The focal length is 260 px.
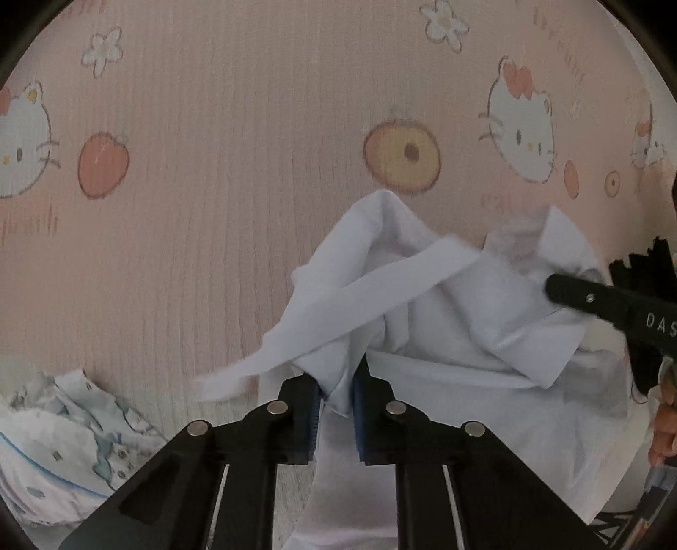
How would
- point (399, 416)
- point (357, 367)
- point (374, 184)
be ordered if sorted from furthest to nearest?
point (374, 184)
point (357, 367)
point (399, 416)

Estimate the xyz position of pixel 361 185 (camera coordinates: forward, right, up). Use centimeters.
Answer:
(15.5, 1.5, 6.3)

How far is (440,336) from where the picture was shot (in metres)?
0.136

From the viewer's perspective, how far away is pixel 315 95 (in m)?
0.138

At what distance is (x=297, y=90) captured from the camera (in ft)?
0.443

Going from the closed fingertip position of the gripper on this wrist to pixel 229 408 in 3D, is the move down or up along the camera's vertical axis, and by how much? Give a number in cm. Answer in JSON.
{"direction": "down", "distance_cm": 3.1}

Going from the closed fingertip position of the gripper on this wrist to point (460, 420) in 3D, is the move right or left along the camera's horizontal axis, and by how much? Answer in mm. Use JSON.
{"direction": "right", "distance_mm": 74}

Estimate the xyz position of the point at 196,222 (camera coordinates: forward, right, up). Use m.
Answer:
(0.137, -0.084, 0.038)

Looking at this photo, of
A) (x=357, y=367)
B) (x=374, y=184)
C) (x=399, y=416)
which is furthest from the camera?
(x=374, y=184)

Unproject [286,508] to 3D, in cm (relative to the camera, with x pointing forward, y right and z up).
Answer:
(10.9, -3.0, -13.0)

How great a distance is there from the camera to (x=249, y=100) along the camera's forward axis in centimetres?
13.1

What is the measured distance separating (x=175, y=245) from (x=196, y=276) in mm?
25

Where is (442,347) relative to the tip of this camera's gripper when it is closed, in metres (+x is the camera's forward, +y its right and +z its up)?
(0.006, 0.060, 0.000)

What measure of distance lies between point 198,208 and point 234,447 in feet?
0.438

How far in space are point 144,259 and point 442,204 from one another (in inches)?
7.84

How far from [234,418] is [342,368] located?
74 mm

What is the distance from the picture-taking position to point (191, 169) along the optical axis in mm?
134

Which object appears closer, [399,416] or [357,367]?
[399,416]

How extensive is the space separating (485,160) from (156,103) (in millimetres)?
262

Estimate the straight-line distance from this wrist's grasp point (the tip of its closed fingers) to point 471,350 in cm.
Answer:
8.0

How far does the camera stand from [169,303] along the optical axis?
0.410ft

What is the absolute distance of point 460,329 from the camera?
13.7cm

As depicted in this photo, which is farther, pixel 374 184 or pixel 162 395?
pixel 374 184

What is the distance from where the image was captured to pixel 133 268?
124mm

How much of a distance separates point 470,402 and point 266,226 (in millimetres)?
161

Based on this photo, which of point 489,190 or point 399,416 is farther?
point 489,190

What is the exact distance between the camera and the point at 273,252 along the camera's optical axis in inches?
5.69
